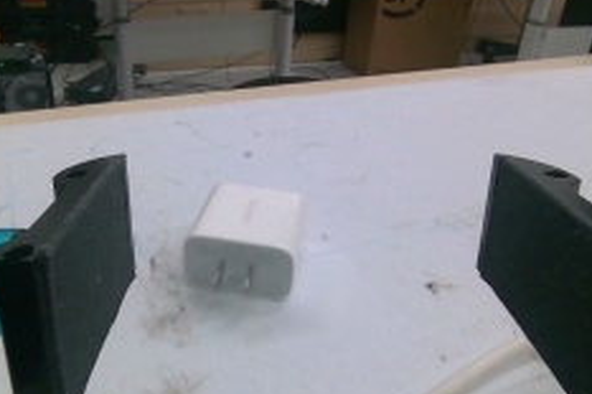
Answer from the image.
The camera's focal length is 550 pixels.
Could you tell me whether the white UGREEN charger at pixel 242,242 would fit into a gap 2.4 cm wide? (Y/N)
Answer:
N.
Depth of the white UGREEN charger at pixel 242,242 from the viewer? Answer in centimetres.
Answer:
22.4
